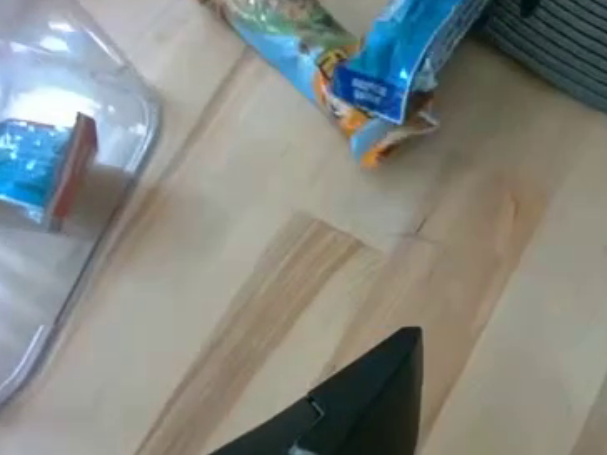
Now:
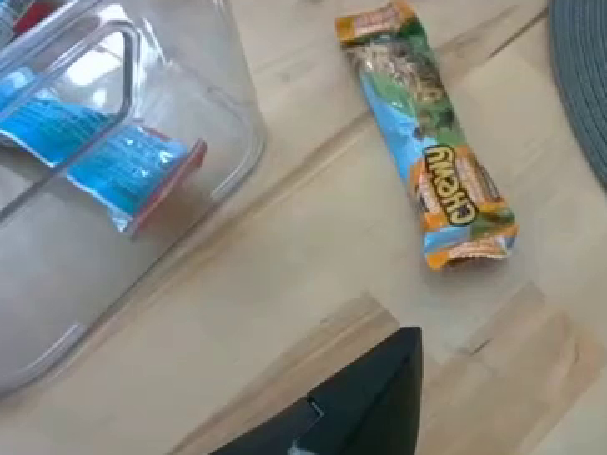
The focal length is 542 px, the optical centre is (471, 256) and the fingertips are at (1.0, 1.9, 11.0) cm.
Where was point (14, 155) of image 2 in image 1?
out of view
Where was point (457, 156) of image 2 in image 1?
[350, 52]
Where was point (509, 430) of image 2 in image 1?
[466, 296]
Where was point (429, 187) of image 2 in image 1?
[335, 93]
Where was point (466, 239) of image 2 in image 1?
[390, 126]
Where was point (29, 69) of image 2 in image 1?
out of view
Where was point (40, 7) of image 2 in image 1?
out of view
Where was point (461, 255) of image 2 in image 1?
[390, 142]
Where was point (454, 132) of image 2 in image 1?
[338, 34]
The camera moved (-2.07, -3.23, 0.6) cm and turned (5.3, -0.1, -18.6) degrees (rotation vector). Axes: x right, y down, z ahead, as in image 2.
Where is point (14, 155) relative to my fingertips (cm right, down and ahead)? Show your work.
Same point in image 1: out of view, so can't triangulate
Depth by eye: about 21.4 cm
Right of the camera: about -18.3 cm
Down from the camera: about -4.0 cm
From the fingertips = (right, down, depth) - fingertips = (-18.3, -4.0, 21.4) - (1.0, 1.9, 11.0) = (-19.3, -5.9, 10.4) cm
Between the fingers? no
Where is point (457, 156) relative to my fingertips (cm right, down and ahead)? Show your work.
Same point in image 1: (350, 52)
Lens distortion: small
Without the rotation = (350, 52) rotated by (-5.3, 0.1, 18.6) degrees = (416, 80)
Shift in y = 80 - 156 = -76 px
Pixels from centre = 80 - 256 = -176 px
Depth = (focal length * move down - pixels from centre * move ahead) / shift = (542 * (-3.23) - (-176) * 0.6) / (-76) = (-1750.66 - (-105.6)) / (-76) = -1645.06 / (-76) = 21.6 cm
Right of the camera = (x - centre x) * depth / focal length = (457 - 471) * 21.6 / 542 = -0.6 cm
Down from the camera = (y - centre y) * depth / focal length = (156 - 256) * 21.6 / 542 = -4.0 cm
From the fingertips = (right, down, depth) - fingertips = (-0.6, -4.0, 21.6) - (1.0, 1.9, 11.0) = (-1.6, -5.9, 10.6) cm
Between the fingers? no
